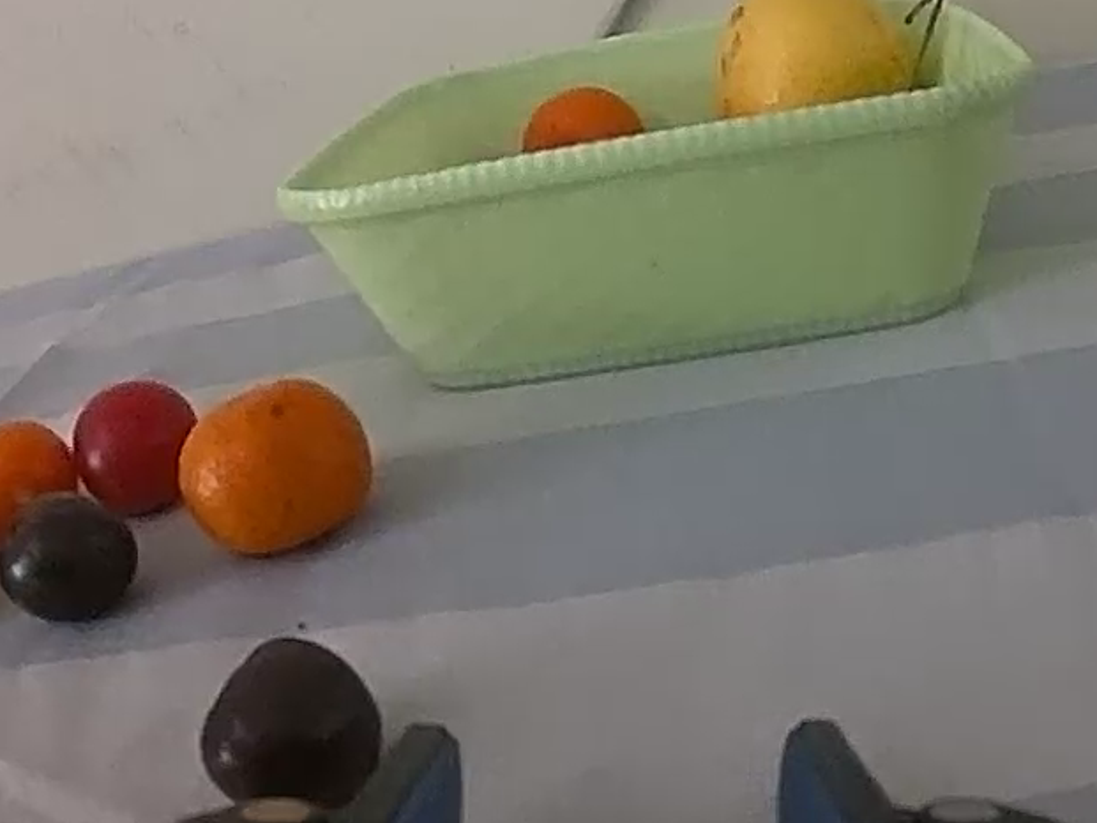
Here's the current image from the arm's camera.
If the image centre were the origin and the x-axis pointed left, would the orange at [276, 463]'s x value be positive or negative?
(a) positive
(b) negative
a
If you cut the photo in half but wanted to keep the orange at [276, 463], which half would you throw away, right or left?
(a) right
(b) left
a
